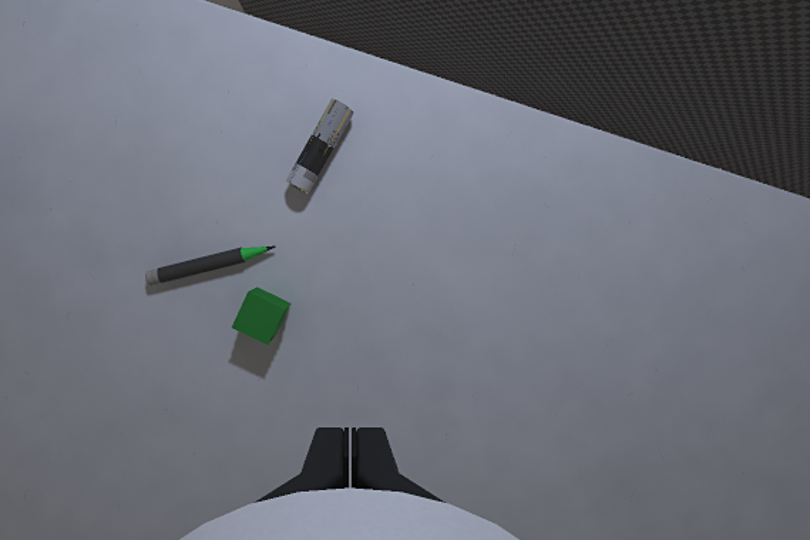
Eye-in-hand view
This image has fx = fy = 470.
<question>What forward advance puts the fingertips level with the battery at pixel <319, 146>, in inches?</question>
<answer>~8.5 in</answer>
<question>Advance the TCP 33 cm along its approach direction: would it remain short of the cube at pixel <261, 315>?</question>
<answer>no</answer>
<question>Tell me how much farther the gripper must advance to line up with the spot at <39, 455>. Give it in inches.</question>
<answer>~9.1 in</answer>
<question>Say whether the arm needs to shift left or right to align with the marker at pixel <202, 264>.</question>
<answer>left</answer>
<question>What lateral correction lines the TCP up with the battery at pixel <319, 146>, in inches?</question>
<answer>left by 0.8 in</answer>
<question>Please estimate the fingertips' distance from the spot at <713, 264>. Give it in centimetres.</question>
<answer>~34.9 cm</answer>
